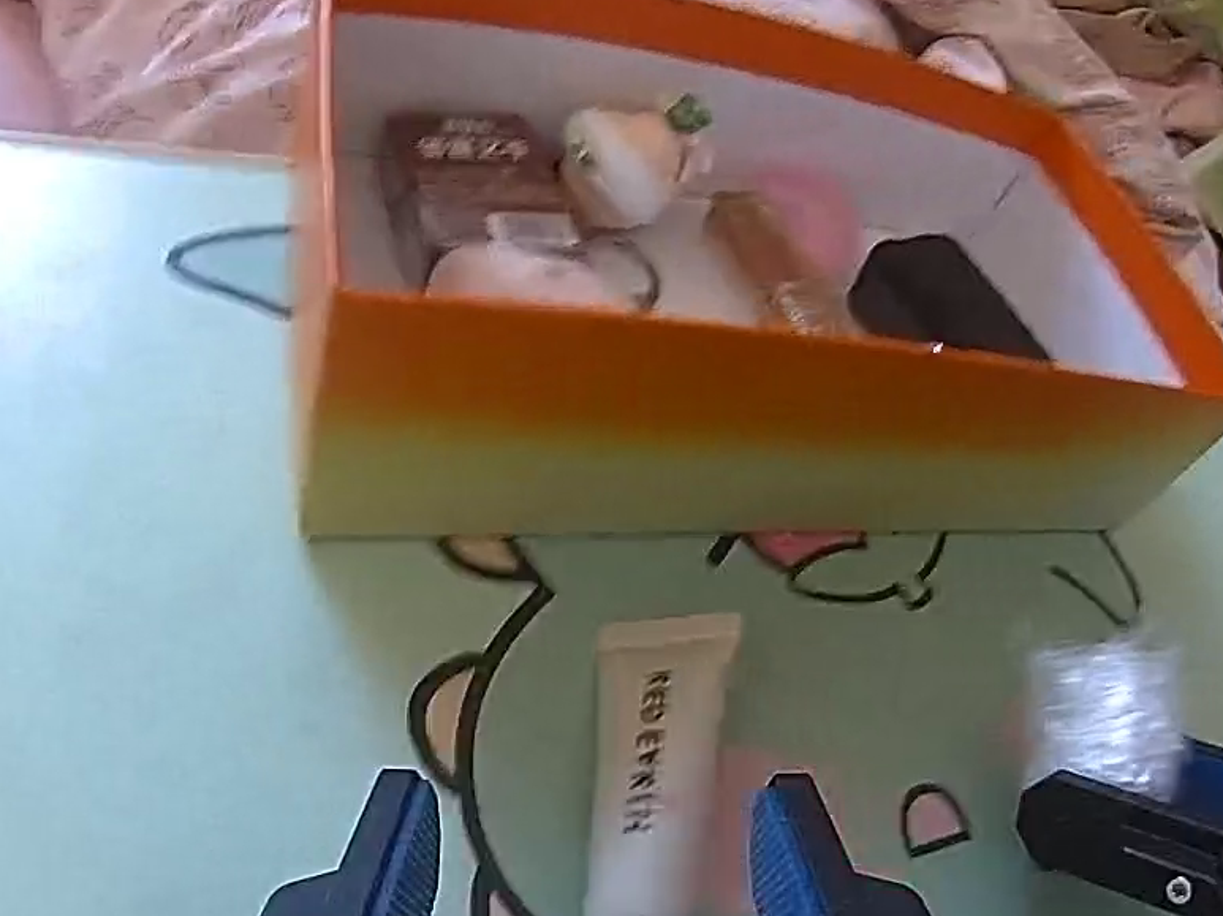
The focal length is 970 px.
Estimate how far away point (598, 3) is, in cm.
21.6
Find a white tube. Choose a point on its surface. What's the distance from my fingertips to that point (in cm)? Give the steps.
Where the fingertips would meet: pixel (586, 809), depth ≈ 13.1 cm
White tube: pixel (649, 829), depth ≈ 16.3 cm
Ahead = object depth - fingertip depth = 16.3 - 13.1 = 3.2 cm
Right of the fingertips ≈ 1.1 cm
Down from the fingertips ≈ 1.2 cm
Distance = sqrt(ahead^2 + right^2 + down^2) = sqrt(3.2^2 + 1.1^2 + 1.2^2) = 3.6 cm
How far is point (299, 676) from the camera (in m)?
0.171
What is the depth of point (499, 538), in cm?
20.1
